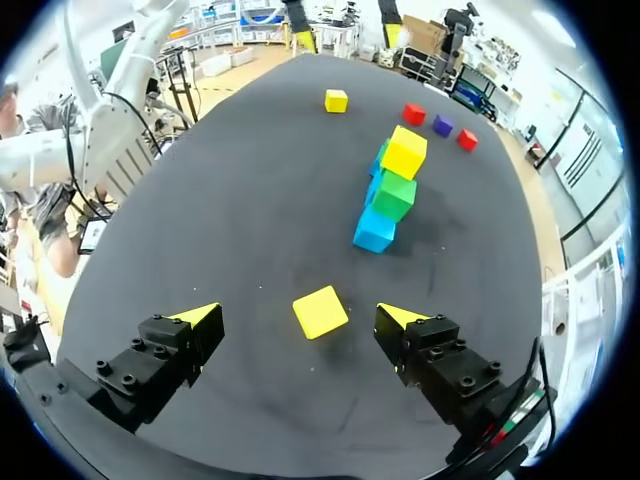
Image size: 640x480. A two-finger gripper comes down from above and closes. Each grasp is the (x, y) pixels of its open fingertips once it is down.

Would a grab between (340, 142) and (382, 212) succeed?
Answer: No

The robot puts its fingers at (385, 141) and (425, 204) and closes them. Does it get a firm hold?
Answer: Yes

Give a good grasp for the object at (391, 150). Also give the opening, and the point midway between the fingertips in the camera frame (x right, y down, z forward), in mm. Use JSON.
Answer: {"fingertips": [[357, 158], [433, 193]], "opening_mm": 75, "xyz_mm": [78, -49, 164]}

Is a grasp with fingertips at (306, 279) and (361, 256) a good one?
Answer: No

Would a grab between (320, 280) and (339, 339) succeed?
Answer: Yes

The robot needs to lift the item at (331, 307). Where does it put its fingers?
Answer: [[286, 328], [346, 301]]

